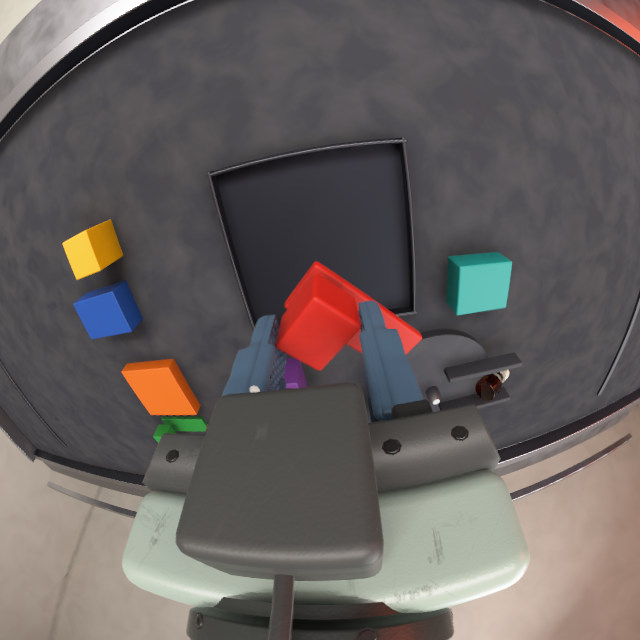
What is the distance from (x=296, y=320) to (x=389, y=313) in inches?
2.83

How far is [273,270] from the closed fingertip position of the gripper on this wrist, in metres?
0.16

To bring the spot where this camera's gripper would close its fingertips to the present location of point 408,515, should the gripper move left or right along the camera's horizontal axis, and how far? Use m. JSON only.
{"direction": "right", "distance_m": 0.018}

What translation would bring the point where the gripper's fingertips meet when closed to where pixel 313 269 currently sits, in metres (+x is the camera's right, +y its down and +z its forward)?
(-0.004, -0.034, 0.003)

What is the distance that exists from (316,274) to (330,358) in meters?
0.04

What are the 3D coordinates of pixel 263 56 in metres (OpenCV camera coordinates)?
(-0.054, -0.252, 0.186)

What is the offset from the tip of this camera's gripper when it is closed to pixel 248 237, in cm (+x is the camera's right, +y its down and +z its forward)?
(-7.5, -9.1, 12.4)

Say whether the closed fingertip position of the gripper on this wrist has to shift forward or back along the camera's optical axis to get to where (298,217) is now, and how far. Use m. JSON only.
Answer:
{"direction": "forward", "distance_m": 0.114}

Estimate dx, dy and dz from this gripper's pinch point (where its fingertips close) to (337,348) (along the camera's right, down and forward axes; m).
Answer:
(0.008, 0.009, -0.020)

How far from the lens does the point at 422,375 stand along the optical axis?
36.5 cm

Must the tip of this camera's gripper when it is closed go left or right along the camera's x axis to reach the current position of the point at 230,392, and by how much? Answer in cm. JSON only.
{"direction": "left", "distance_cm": 3.5}

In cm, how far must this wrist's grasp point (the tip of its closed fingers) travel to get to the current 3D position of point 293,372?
19.6

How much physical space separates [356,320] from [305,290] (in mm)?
31

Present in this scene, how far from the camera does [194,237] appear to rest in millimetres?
284

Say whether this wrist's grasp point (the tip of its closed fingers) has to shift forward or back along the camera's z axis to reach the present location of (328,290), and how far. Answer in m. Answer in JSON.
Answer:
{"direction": "back", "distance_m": 0.019}

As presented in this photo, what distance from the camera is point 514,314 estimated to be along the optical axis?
0.33 m

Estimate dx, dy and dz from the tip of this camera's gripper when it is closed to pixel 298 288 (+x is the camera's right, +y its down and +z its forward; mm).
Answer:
(-13, -24, 9)

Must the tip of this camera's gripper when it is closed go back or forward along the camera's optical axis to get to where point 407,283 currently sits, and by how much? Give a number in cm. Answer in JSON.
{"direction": "forward", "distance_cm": 15.1}

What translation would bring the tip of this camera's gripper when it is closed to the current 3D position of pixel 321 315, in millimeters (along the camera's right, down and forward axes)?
(0, -7, -29)

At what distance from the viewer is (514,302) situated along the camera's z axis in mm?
324
